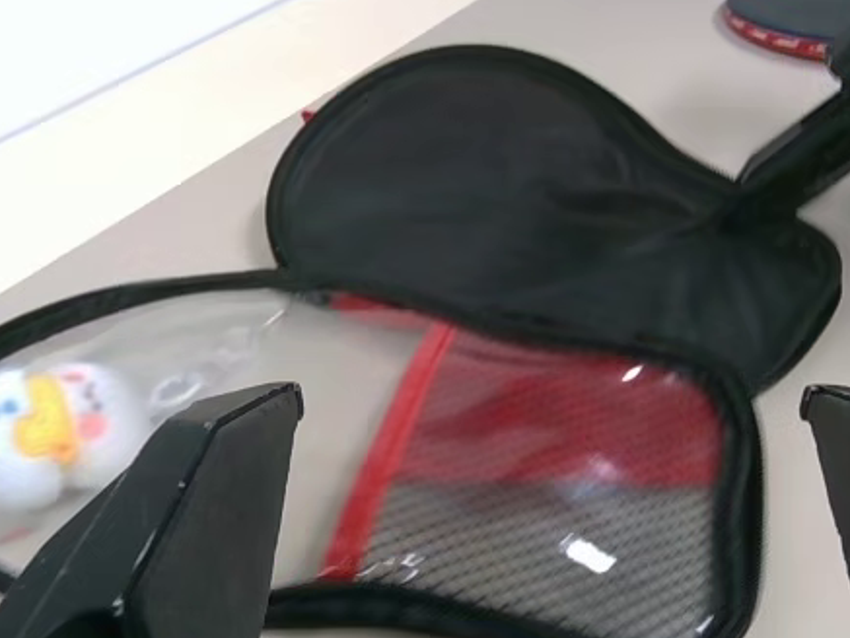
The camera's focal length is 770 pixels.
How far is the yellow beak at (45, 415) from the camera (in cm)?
26.0
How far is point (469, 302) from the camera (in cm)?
31.1
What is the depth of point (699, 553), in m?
0.22
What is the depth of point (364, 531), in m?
0.23
